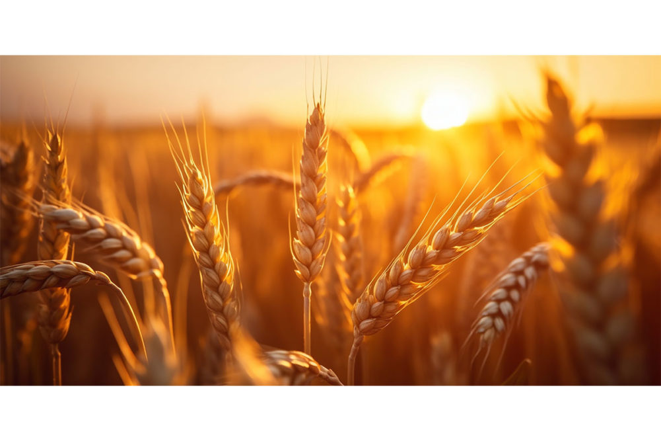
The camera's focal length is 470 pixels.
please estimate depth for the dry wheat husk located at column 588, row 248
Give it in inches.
5.3 inches
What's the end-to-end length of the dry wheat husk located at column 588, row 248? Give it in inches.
3.5 inches
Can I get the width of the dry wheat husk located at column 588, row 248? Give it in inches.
0.7 inches
